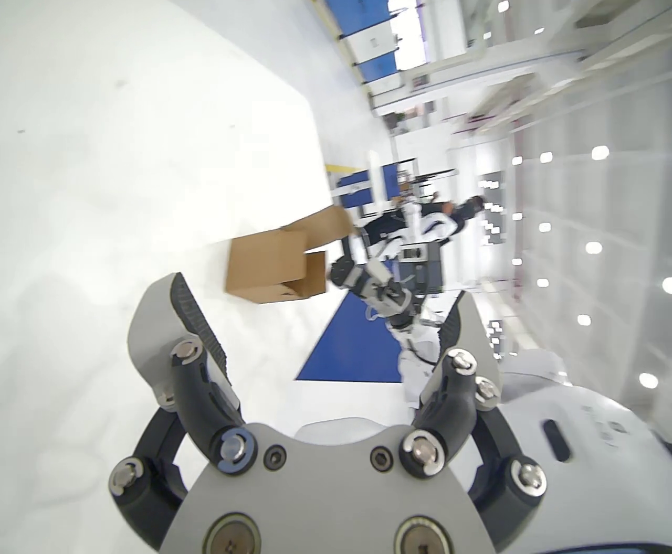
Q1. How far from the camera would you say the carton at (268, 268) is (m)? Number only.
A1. 0.32

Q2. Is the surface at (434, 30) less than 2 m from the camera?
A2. Nope

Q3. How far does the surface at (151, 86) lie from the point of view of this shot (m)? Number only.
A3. 0.26

